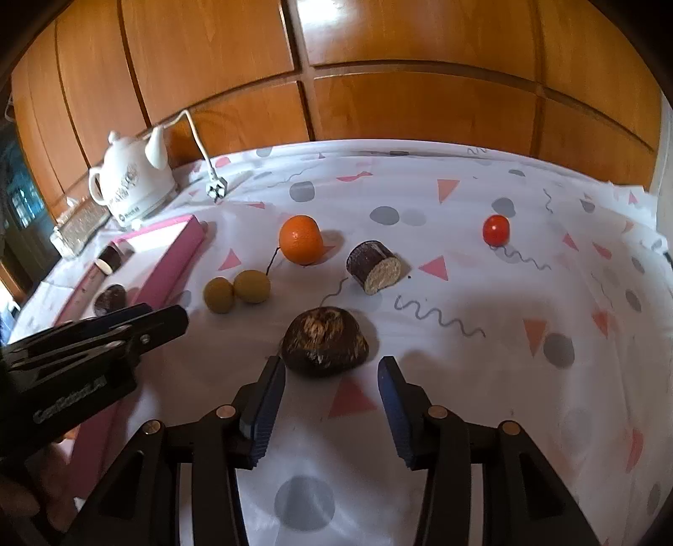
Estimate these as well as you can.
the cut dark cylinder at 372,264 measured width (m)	0.031
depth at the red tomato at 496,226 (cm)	19.5
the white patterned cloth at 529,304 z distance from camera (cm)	16.0
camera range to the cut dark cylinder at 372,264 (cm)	17.3
